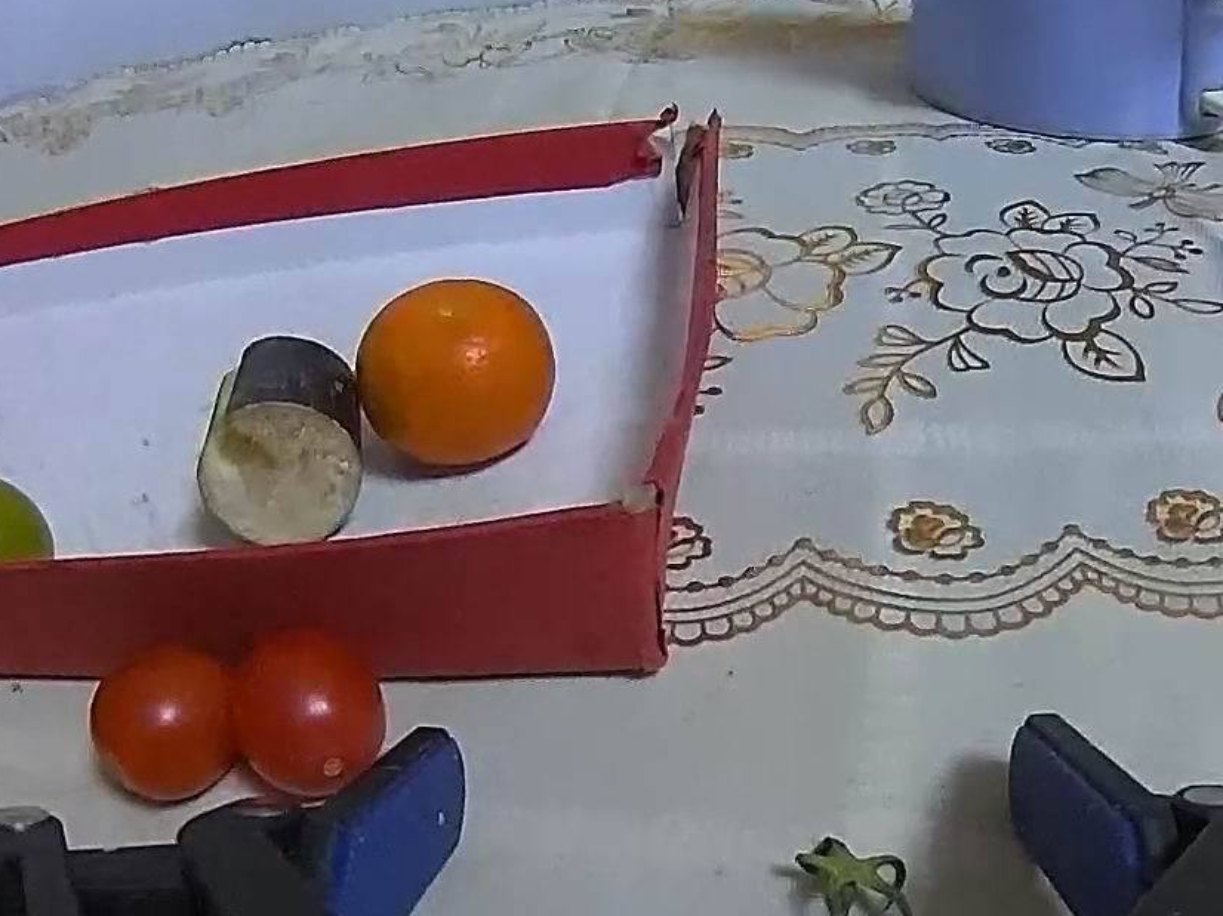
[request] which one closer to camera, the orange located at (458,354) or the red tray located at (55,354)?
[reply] orange
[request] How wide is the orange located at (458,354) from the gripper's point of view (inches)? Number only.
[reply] 1.7
